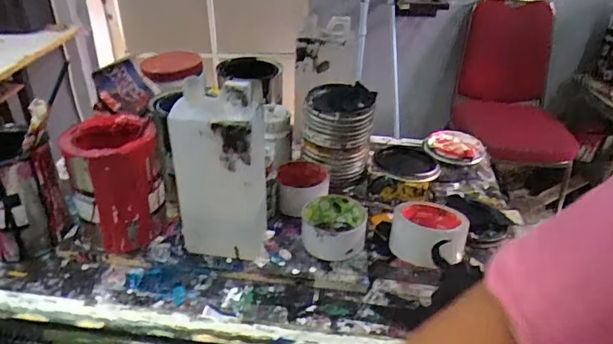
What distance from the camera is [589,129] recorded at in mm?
1962

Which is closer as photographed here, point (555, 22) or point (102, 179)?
point (102, 179)

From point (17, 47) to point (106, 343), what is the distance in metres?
1.392

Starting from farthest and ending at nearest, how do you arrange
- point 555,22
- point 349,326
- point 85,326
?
point 555,22 > point 349,326 > point 85,326

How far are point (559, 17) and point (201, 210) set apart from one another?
7.489 ft

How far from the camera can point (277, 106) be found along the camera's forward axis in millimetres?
736

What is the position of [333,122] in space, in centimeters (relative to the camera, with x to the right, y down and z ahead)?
(3.8, -6.9, 65.8)

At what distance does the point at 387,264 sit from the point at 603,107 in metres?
1.718

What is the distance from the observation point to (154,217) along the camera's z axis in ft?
1.996

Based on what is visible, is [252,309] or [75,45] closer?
[252,309]

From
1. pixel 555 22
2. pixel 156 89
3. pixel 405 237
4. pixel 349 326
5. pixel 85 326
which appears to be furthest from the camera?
pixel 555 22

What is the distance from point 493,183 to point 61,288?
2.170 ft

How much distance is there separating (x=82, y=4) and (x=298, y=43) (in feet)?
5.069

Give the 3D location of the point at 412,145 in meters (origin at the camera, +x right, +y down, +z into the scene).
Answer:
(0.205, -0.052, 0.907)

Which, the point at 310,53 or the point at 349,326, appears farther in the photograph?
the point at 310,53

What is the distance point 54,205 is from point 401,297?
46.2 centimetres

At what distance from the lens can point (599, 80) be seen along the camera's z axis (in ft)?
6.105

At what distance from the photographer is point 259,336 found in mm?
461

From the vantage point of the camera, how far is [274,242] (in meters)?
0.621

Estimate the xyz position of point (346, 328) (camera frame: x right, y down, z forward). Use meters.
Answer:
(0.044, 0.175, 0.527)

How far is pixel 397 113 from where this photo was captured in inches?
98.59

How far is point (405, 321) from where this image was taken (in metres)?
0.534

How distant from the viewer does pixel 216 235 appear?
57.6 centimetres
